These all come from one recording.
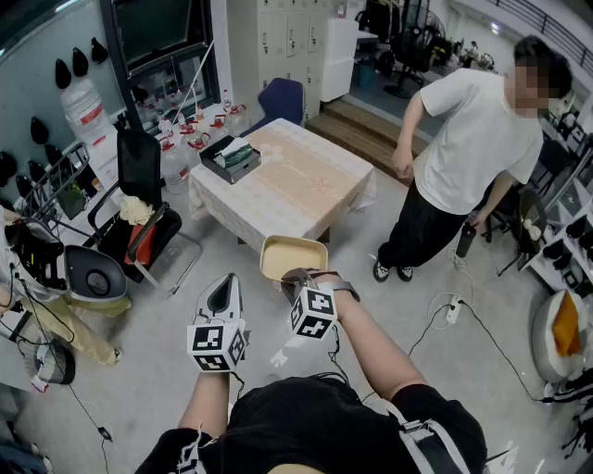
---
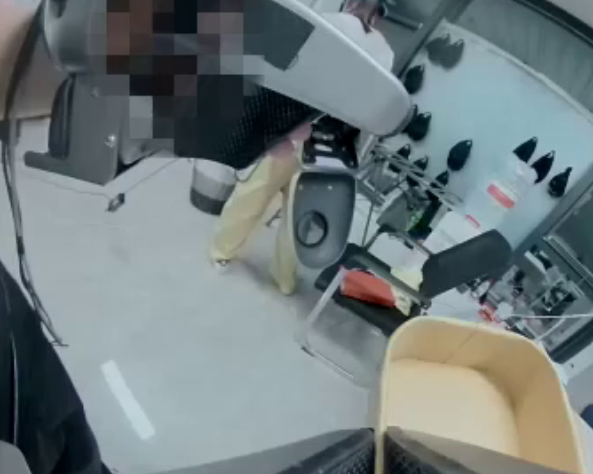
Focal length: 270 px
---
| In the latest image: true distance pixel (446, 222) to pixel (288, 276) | 1.15 m |
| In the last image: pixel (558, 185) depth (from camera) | 1.58 m |
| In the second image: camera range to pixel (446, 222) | 1.69 m |
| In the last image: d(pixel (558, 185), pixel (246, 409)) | 2.76 m |
